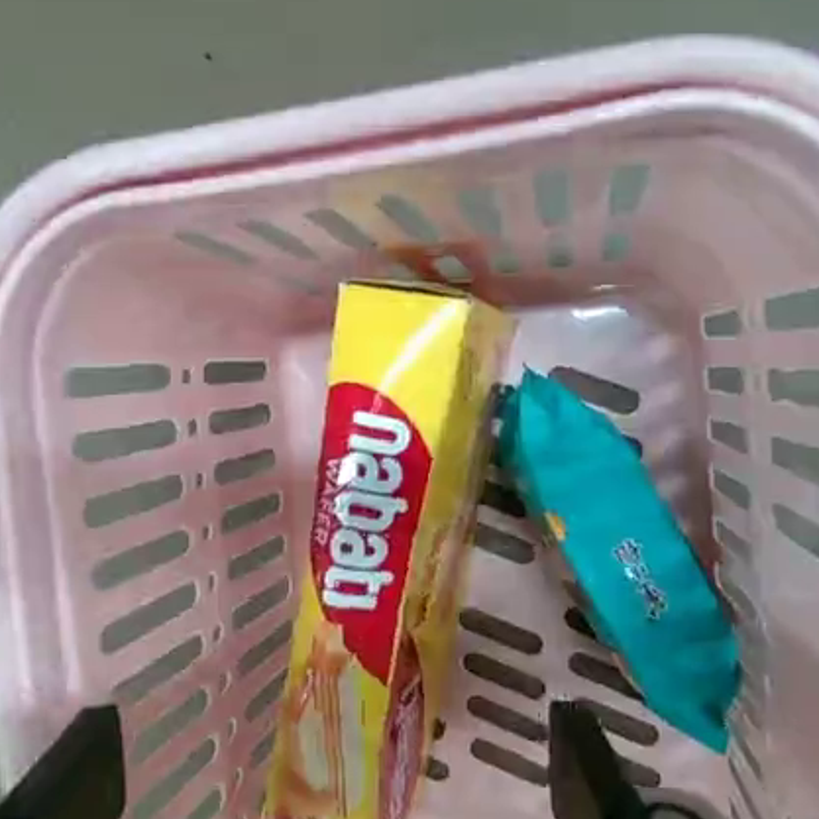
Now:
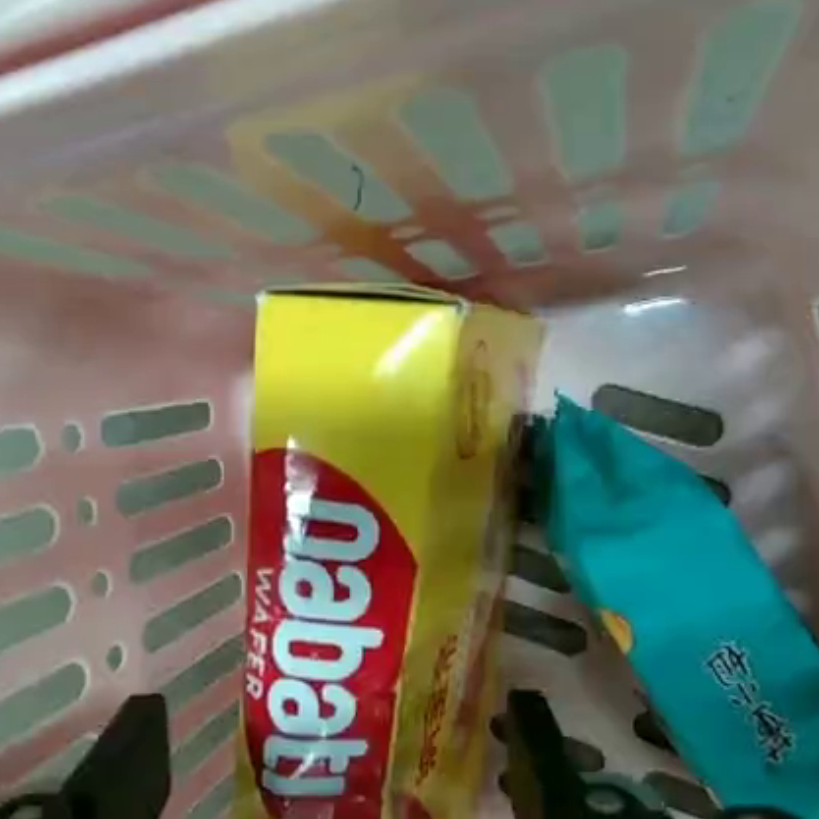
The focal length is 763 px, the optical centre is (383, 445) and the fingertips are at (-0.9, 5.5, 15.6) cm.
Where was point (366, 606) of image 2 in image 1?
[398, 484]
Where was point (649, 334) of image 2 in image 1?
[589, 331]
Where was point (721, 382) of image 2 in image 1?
[638, 367]
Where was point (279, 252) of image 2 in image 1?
[347, 260]
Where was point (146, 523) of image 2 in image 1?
[225, 442]
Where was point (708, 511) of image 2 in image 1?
[621, 450]
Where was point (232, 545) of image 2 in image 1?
[276, 467]
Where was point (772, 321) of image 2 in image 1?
[675, 327]
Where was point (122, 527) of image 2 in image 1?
[212, 441]
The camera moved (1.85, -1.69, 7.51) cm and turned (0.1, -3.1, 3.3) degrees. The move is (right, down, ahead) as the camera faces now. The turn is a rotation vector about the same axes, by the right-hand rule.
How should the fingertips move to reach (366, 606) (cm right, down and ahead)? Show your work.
Same point in image 1: (398, 484)
Lens distortion: small
Corrected for the turn = (398, 484) rotated by (-0.1, 3.1, -3.3) degrees = (442, 483)
Parallax in y = 483 − 606 = -123 px
Pixels from centre = 483 − 445 = 38 px
Depth = (focal length × move down − pixels from centre × move ahead) ÷ parallax = (763 × (-1.69) − 38 × 7.51) ÷ (-123) = (-1289.47 − 285.38) ÷ (-123) = -1574.85 ÷ (-123) = 12.8 cm
Right of the camera = (x − centre x) × depth ÷ focal length = (366 − 383) × 12.8 ÷ 763 = -0.3 cm
Down from the camera = (y − centre y) × depth ÷ focal length = (606 − 445) × 12.8 ÷ 763 = 2.7 cm
Offset = (right, down, depth) − fingertips = (-0.3, 2.7, 12.8) − (-0.9, 5.5, 15.6) = (0.6, -2.8, -2.8) cm
Between the fingers? no
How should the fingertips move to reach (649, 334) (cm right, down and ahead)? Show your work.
Same point in image 1: (589, 331)
Lens distortion: small
Corrected for the turn = (589, 331) rotated by (-0.1, 3.1, -3.3) degrees = (627, 317)
Parallax in x = 627 − 649 = -22 px
Pixels from centre = 627 − 383 = 244 px
Depth = (focal length × move right − pixels from centre × move ahead) ÷ parallax = (763 × 1.85 − 244 × 7.51) ÷ (-22) = (1411.55 − 1832.44) ÷ (-22) = -420.89 ÷ (-22) = 19.1 cm
Right of the camera = (x − centre x) × depth ÷ focal length = (649 − 383) × 19.1 ÷ 763 = 6.7 cm
Down from the camera = (y − centre y) × depth ÷ focal length = (334 − 445) × 19.1 ÷ 763 = -2.8 cm
Offset = (right, down, depth) − fingertips = (6.7, -2.8, 19.1) − (-0.9, 5.5, 15.6) = (7.6, -8.3, 3.5) cm
Between the fingers? no
